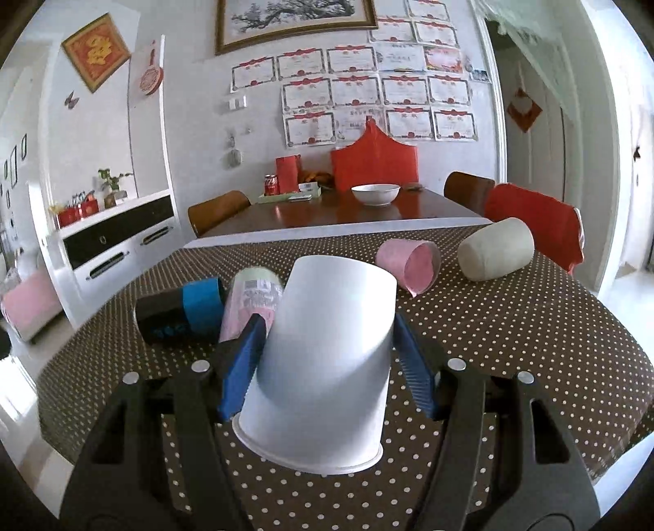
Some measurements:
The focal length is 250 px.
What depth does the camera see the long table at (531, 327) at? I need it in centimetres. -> Its depth is about 20.2 cm.
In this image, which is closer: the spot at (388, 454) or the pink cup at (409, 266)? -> The closer one is the spot at (388, 454).
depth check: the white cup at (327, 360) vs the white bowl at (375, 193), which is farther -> The white bowl is deeper.
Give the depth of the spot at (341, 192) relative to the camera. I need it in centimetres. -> Maybe 115.8 cm.
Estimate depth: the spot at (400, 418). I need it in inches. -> The camera is 6.0 in from the spot at (400, 418).
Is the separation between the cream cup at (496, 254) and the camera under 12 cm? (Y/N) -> N
